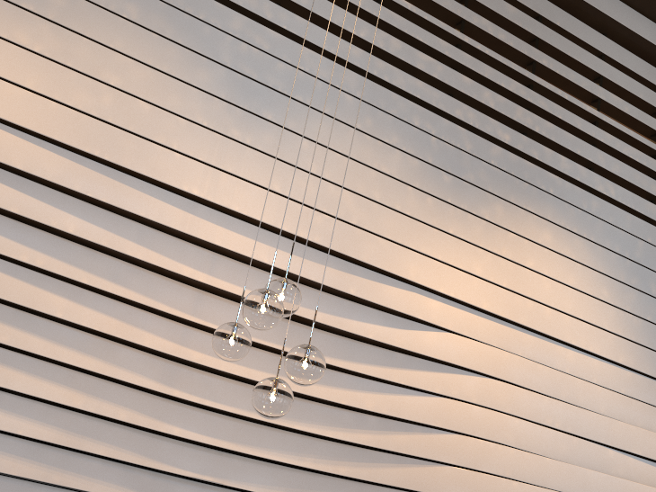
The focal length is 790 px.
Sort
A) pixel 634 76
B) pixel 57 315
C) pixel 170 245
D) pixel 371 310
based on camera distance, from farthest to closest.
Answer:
pixel 634 76 > pixel 371 310 > pixel 170 245 > pixel 57 315

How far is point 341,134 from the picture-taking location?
434 cm

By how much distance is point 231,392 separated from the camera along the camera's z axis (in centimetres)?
411

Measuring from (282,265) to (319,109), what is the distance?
0.89 meters

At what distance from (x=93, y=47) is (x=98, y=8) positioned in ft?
0.66

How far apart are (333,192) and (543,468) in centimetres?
197

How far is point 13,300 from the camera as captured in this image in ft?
11.5

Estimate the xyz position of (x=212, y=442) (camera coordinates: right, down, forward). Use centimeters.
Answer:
(-61, 103, 409)

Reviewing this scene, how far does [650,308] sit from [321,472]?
8.17 ft

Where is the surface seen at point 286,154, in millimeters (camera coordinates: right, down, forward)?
(-216, -469, 4140)

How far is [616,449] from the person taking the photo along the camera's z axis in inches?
191

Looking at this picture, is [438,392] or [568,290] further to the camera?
[568,290]

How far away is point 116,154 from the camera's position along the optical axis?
12.1ft

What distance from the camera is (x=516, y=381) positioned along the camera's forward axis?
14.9 feet

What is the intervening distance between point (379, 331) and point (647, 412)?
6.59 ft

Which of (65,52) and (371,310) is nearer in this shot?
(65,52)

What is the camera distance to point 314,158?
166 inches

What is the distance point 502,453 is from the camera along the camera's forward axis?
4364mm

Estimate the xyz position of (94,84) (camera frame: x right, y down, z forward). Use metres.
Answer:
(-1.08, -0.74, 3.72)

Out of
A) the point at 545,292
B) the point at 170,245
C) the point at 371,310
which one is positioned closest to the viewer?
the point at 170,245

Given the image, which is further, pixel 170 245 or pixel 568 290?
pixel 568 290

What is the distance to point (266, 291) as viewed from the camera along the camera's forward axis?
3.11 metres

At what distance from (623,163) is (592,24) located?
1.04 meters
